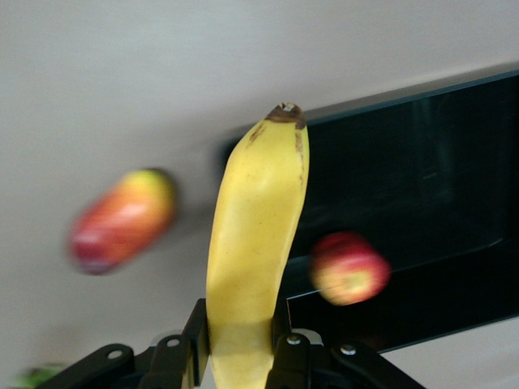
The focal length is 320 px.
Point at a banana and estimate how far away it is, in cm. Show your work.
Location: (252, 242)
Endpoints: (211, 237), (288, 252)
Size in pixels = sqrt((288 - 211)^2 + (252 - 237)^2) = 78 px
Actual size ≈ 3.4 cm
Distance from the camera = focal length * actual size / size in pixels = 320 * 3.4 / 78 = 13.9 cm
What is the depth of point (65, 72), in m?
0.277
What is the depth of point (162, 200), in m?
0.295
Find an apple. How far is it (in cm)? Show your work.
Location: (349, 268)
Endpoints: (318, 242), (372, 296)
Size in pixels = sqrt((372 - 318)^2 + (296 - 242)^2) = 76 px
Actual size ≈ 7.7 cm
Distance from the camera = focal length * actual size / size in pixels = 320 * 7.7 / 76 = 32.4 cm
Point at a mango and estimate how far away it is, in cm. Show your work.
Location: (122, 221)
Endpoints: (75, 263), (173, 180)
Size in pixels = sqrt((173 - 75)^2 + (263 - 180)^2) = 128 px
Actual size ≈ 12.0 cm
Distance from the camera = focal length * actual size / size in pixels = 320 * 12.0 / 128 = 30.0 cm
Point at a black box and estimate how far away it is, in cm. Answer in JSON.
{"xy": [454, 267], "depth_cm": 38.2}
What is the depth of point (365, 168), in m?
0.341
